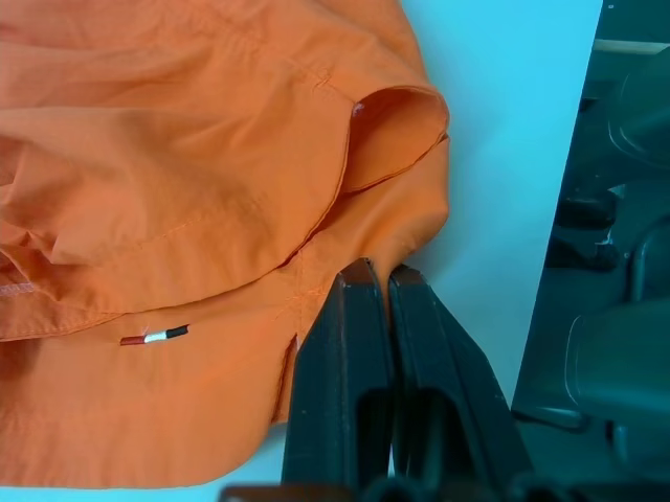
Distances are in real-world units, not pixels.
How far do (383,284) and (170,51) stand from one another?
14.0 cm

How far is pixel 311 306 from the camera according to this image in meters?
0.113

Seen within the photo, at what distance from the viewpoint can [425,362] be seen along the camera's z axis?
0.064 m

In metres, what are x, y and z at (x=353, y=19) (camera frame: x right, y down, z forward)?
(0.006, -0.078, 0.135)

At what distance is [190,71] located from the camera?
0.525ft

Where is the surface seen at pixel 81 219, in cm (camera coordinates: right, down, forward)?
(-9.4, -1.2, 15.0)

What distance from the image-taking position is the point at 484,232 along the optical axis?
0.132 meters

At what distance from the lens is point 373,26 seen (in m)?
0.135

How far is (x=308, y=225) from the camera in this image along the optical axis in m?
0.122

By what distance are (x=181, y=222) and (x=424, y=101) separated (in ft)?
0.278

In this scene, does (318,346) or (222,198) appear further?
(222,198)

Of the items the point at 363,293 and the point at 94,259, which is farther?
the point at 94,259

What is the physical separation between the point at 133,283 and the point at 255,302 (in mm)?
49

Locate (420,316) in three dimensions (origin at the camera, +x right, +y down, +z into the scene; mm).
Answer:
(15, 11, 73)

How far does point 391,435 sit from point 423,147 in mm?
79

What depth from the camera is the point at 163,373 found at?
5.51 inches

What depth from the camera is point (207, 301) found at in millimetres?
137

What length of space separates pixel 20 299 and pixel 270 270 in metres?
0.107

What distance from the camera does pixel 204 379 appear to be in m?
0.132

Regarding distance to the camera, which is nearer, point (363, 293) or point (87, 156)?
point (363, 293)

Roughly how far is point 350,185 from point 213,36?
0.295 feet
